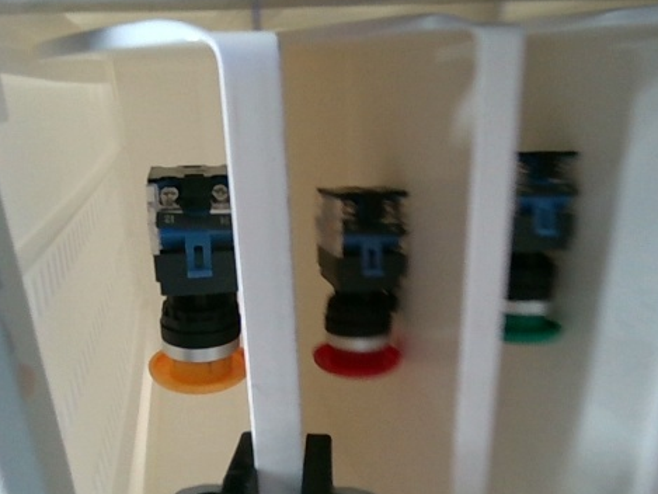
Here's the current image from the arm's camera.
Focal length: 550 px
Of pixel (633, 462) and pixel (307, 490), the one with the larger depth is pixel (633, 462).
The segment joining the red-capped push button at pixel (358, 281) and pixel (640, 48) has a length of 4.9 in.
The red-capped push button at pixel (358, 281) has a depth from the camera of 8.7 in.
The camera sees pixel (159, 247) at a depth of 7.9 in.
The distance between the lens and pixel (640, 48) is 7.0 in.
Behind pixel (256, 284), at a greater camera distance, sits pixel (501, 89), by 1.1 in.
